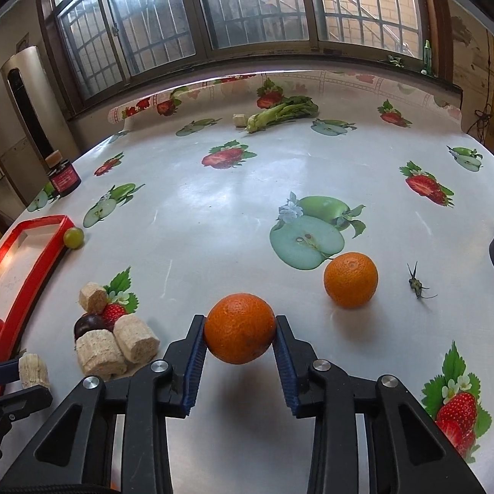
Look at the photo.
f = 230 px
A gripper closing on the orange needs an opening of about 0.033 m.
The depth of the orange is 0.099 m.
